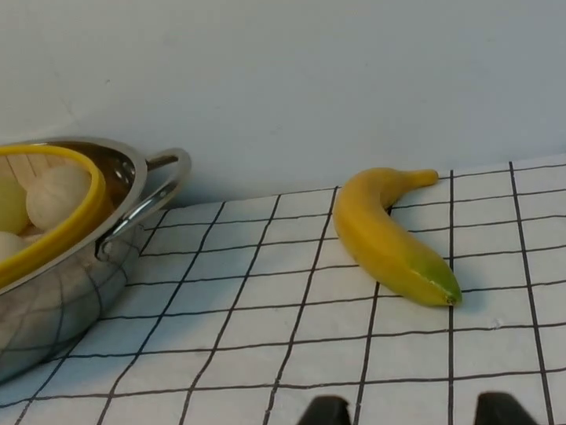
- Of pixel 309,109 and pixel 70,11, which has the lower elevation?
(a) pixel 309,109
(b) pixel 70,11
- a
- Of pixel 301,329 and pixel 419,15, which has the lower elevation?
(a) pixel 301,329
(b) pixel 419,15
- a
